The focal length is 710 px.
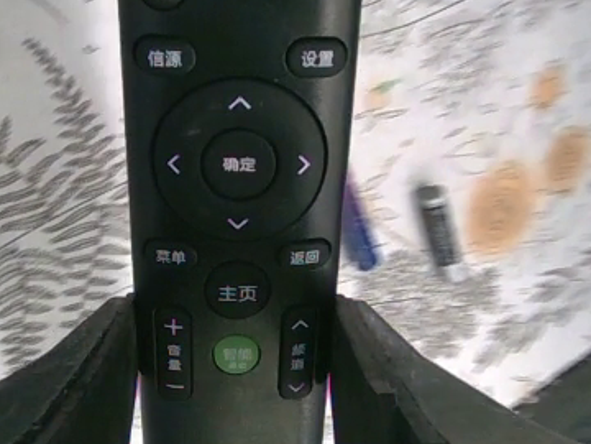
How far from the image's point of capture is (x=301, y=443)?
0.148 m

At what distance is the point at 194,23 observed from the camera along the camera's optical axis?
0.360ft

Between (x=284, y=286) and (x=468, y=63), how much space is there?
169 mm

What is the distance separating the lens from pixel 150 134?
117mm

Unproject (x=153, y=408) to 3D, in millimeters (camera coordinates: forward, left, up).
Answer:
(142, 29, -38)

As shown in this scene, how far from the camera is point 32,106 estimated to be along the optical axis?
18.7cm

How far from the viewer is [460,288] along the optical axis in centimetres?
30.5

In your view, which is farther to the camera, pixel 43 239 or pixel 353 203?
pixel 353 203

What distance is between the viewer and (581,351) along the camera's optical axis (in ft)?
1.219

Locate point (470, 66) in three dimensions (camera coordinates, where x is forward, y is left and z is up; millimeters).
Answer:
(271, -65, 58)

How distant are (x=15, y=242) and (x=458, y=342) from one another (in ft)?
0.651

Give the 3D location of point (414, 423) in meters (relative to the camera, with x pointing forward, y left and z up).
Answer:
(0.083, -0.014, -0.023)

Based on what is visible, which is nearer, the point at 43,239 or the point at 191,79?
the point at 191,79

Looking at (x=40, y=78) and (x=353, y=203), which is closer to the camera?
(x=40, y=78)

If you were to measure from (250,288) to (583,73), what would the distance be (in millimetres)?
232

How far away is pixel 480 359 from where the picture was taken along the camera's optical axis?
12.86 inches

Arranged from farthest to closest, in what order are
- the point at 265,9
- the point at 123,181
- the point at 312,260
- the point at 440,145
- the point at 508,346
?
the point at 508,346
the point at 440,145
the point at 123,181
the point at 312,260
the point at 265,9

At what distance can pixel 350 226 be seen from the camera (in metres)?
0.254

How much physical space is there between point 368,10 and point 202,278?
0.463 ft

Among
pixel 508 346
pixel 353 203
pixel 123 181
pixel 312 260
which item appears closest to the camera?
pixel 312 260

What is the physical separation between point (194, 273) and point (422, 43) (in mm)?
159

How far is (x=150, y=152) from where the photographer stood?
0.388 ft

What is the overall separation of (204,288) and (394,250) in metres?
0.157
